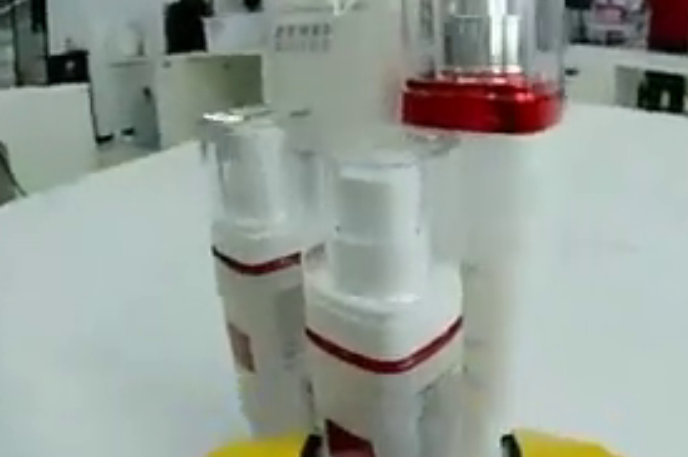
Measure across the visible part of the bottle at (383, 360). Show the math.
Real size: about 3.2 cm
Edges: (309, 365), (460, 355)
Size in pixels = sqrt((460 - 309)^2 + (365 - 355)^2) = 151 px
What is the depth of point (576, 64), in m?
2.113
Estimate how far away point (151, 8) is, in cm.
409.9
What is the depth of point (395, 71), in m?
0.140
